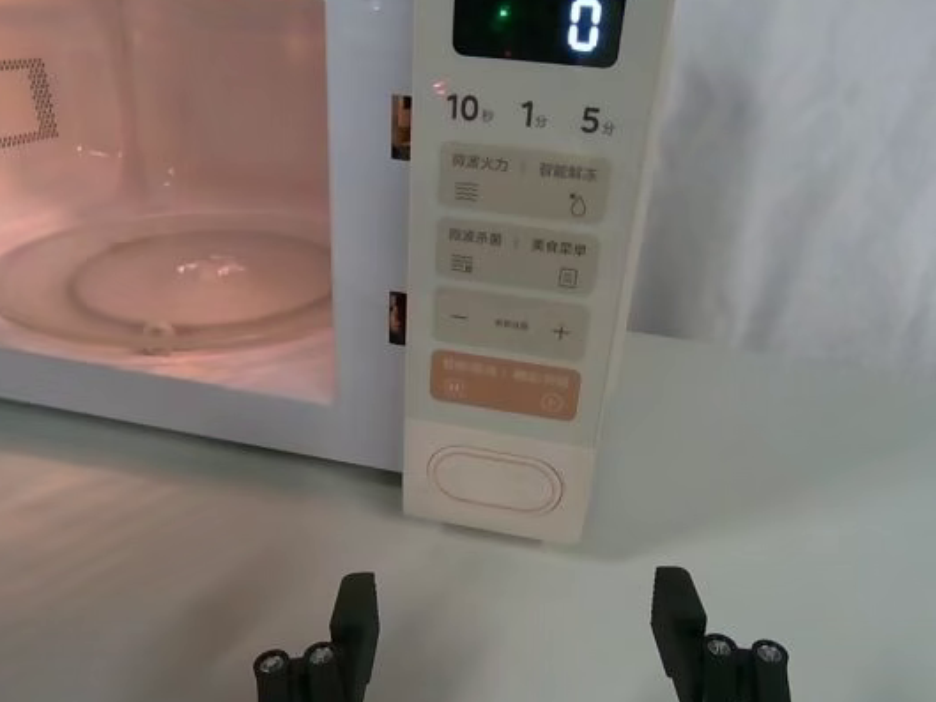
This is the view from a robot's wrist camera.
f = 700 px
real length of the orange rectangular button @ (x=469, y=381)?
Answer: about 58mm
